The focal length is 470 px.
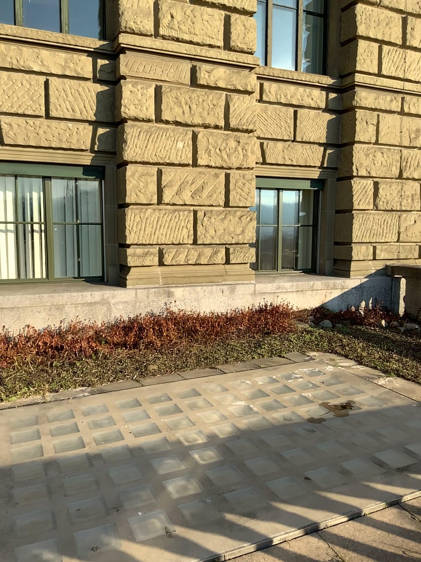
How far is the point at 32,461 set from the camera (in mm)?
2742

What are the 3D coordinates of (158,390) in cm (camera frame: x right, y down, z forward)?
(-43, 97, 388)

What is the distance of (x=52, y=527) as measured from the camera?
6.98 ft

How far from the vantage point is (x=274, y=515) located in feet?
7.17

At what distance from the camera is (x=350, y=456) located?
2732 millimetres

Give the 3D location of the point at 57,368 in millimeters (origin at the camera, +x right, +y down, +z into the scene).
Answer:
(-1428, 879, 4352)

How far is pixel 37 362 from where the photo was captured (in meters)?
4.45

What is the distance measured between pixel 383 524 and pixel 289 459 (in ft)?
2.13

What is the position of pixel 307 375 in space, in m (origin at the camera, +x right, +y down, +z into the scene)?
(0.88, 0.90, 4.18)

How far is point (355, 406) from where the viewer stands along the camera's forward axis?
3.47 m

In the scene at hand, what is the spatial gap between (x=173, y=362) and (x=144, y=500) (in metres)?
2.37

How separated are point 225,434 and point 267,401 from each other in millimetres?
641

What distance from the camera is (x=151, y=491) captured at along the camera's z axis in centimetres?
239

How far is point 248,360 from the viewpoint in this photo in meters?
4.73

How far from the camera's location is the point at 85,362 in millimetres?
4562

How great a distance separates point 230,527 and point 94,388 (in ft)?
7.06

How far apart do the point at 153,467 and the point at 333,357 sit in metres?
2.66
